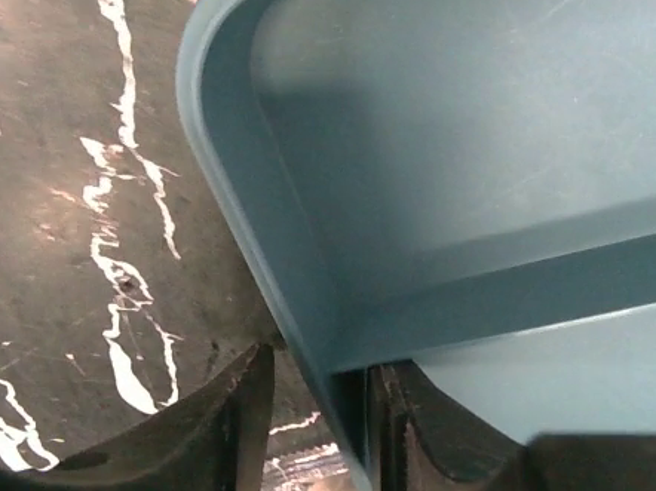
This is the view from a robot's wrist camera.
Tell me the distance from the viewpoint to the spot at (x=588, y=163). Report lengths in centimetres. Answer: 12.6 cm.
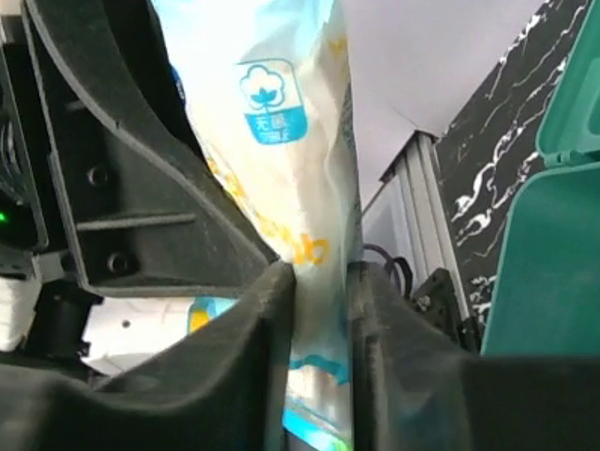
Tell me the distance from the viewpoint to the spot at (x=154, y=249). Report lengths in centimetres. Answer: 19.3 cm.
